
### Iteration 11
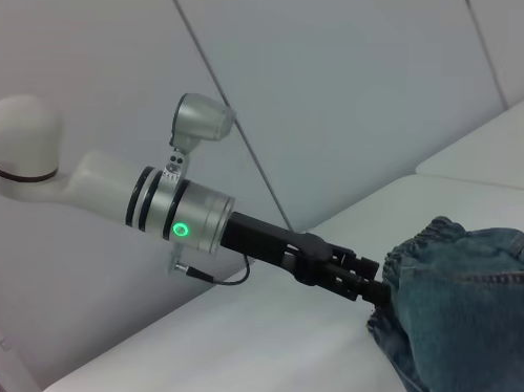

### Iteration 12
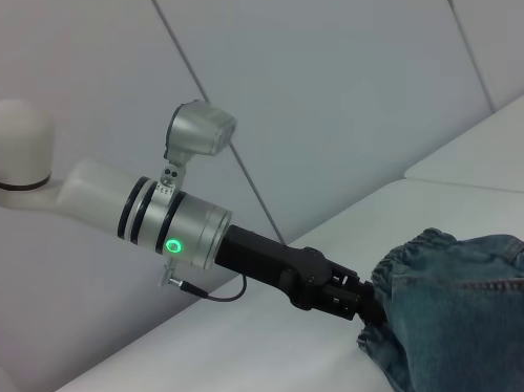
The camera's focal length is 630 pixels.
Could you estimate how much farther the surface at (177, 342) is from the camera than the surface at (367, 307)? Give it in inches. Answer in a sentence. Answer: I'd say 9.8 inches.
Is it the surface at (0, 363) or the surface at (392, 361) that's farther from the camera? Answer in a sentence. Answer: The surface at (0, 363) is more distant.
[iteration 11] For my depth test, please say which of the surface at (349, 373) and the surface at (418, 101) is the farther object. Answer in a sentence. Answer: The surface at (418, 101) is the farther one.
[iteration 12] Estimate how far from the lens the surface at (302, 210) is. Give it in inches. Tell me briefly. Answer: 35.1 inches.
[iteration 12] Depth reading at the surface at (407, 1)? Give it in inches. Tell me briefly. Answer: 34.0 inches, roughly.
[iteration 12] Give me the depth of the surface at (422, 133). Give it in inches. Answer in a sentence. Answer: It's roughly 36.2 inches from the lens.
